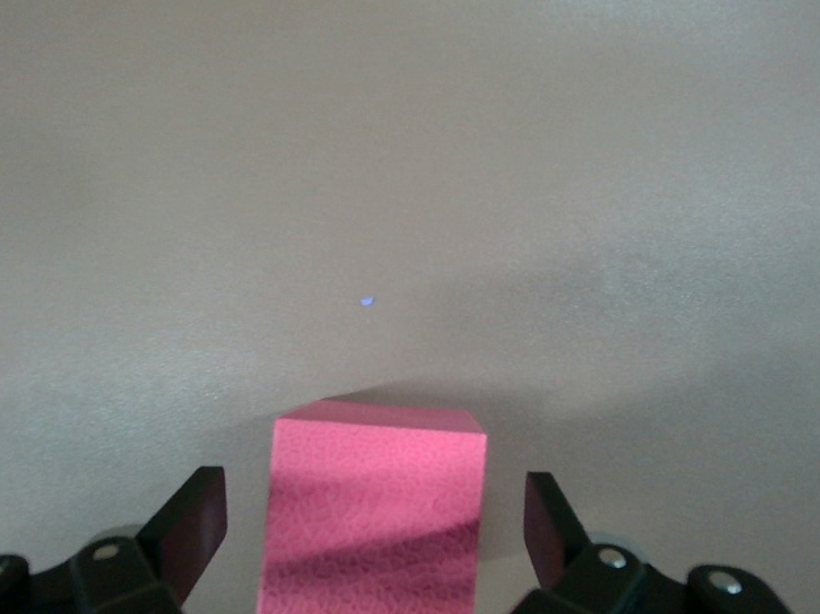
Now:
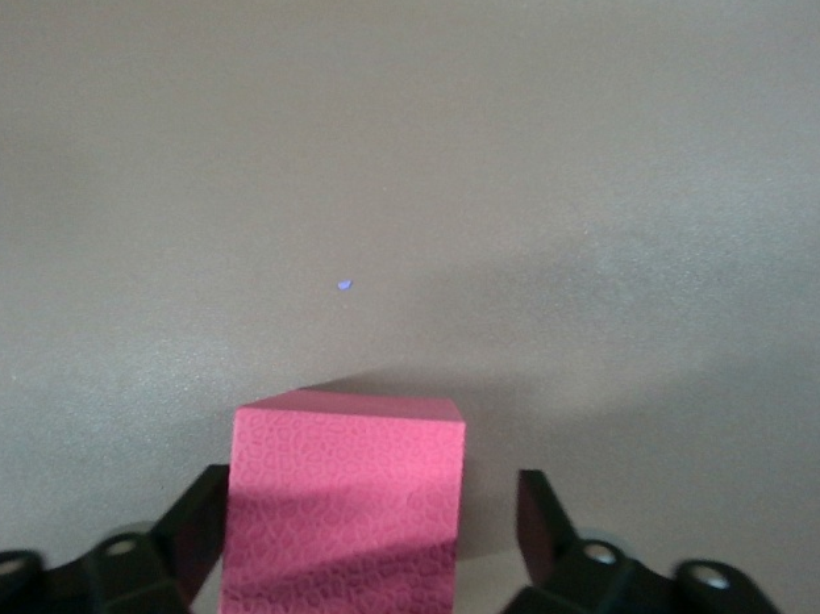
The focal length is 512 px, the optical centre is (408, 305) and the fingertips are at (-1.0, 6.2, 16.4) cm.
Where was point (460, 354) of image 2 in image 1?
[475, 367]
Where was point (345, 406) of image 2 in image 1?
[375, 418]
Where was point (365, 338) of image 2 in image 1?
[386, 352]
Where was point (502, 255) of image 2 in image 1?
[515, 275]
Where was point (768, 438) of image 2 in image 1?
[764, 450]
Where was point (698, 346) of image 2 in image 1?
[699, 363]
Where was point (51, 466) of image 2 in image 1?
[88, 469]
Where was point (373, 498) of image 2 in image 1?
[401, 503]
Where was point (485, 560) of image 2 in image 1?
[501, 563]
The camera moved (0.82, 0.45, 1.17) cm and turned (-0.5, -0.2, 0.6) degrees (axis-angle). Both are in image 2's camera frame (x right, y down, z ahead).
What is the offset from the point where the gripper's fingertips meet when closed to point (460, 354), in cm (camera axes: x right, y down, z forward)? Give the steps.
In image 1: (475, 367)
Lens distortion: small
With the camera's turn undone = (475, 367) rotated by (0.5, 0.2, -0.6) degrees = (477, 362)
Disparity in x = 477 − 460 = 17 px
Pixels from centre = 477 − 408 = 69 px
Depth = (focal length × move right − pixels from centre × move ahead) ÷ disparity = (512 × 0.82 − 69 × 1.17) ÷ 17 = (419.84 − 80.73) ÷ 17 = 339.11 ÷ 17 = 19.9 cm
Right of the camera = (x − centre x) × depth ÷ focal length = (460 − 408) × 19.9 ÷ 512 = 2.0 cm
Down from the camera = (y − centre y) × depth ÷ focal length = (354 − 305) × 19.9 ÷ 512 = 1.9 cm
Offset = (right, down, depth) − fingertips = (2.0, 1.9, 19.9) − (-1.0, 6.2, 16.4) = (3.0, -4.3, 3.5) cm
Would closing now pinch that exact spot? no
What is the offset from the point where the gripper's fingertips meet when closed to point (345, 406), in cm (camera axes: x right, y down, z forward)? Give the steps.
In image 1: (375, 418)
Lens distortion: small
With the camera's turn undone = (375, 418) rotated by (0.5, 0.2, -0.6) degrees = (378, 414)
Disparity in x = 378 − 345 = 33 px
Pixels from centre = 378 − 408 = -30 px
Depth = (focal length × move right − pixels from centre × move ahead) ÷ disparity = (512 × 0.82 − (-30) × 1.17) ÷ 33 = (419.84 − (-35.1)) ÷ 33 = 454.94 ÷ 33 = 13.8 cm
Right of the camera = (x − centre x) × depth ÷ focal length = (345 − 408) × 13.8 ÷ 512 = -1.7 cm
Down from the camera = (y − centre y) × depth ÷ focal length = (406 − 305) × 13.8 ÷ 512 = 2.7 cm
Offset = (right, down, depth) − fingertips = (-1.7, 2.7, 13.8) − (-1.0, 6.2, 16.4) = (-0.7, -3.5, -2.6) cm
Would closing now pinch that exact spot? no
